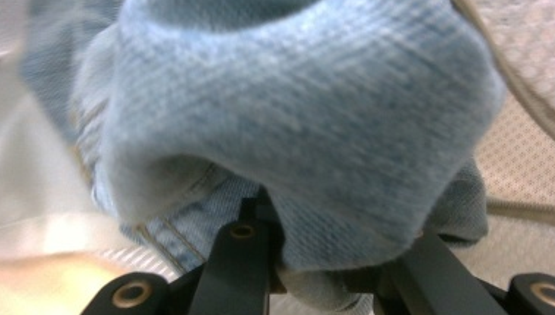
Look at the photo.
Operator: The blue denim garment seen at 298,120 is how far from the camera (mm)? Tell me briefly.
Robot: Around 53 mm.
Operator: I'd like the distance from the camera to the spot at 25,6. Give it in mm. Tell me briefly.
Robot: Roughly 190 mm.
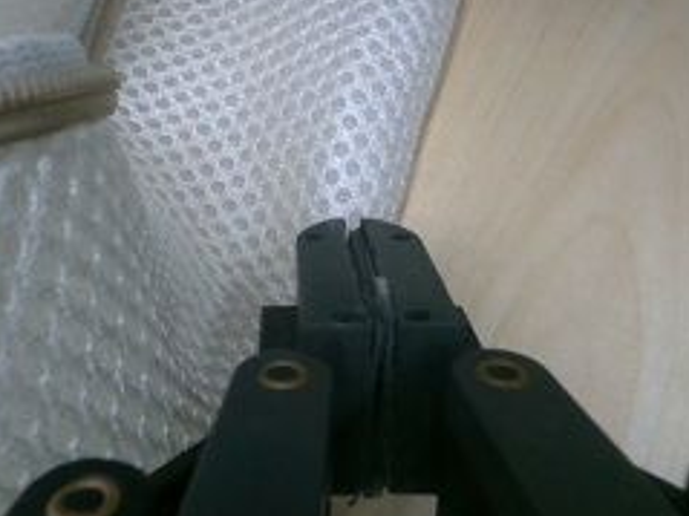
Operator: The spot at 592,234 is how far from the camera (mm)? Tell me briefly.
Robot: Around 122 mm.
Operator: I'd like the distance from the camera to the spot at 243,332. Give it in mm. Tell me briefly.
Robot: Roughly 105 mm.
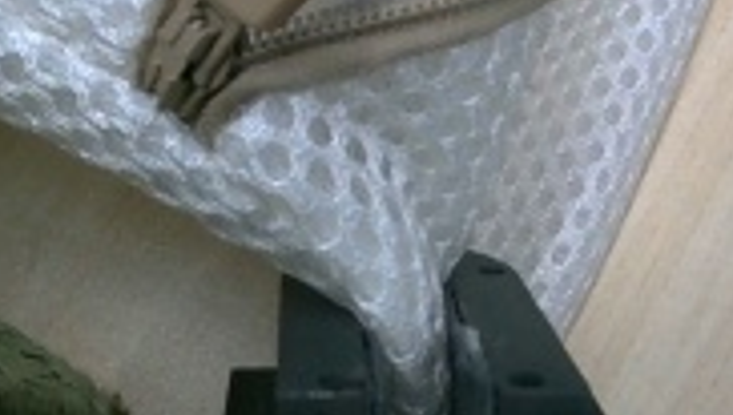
Operator: The spot at 138,259 is how far from the camera (mm)? Tell me briefly.
Robot: Around 122 mm.
Operator: I'd like the distance from the camera to the spot at 602,356. Give it in mm. Tell me briefly.
Robot: Roughly 116 mm.
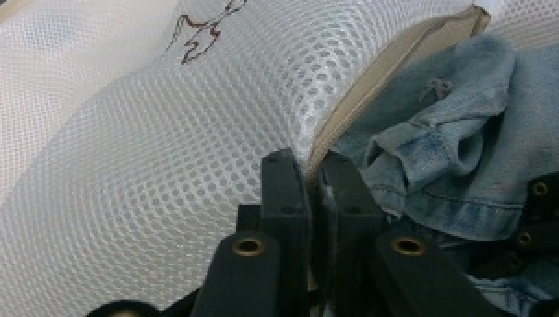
Operator: The spot at 67,76 is how far from the camera (mm)? Tell me briefly.
Robot: Around 324 mm.
Operator: I'd like the distance from the camera to the spot at 233,295. Give it in mm. Tell me briefly.
Robot: Roughly 62 mm.
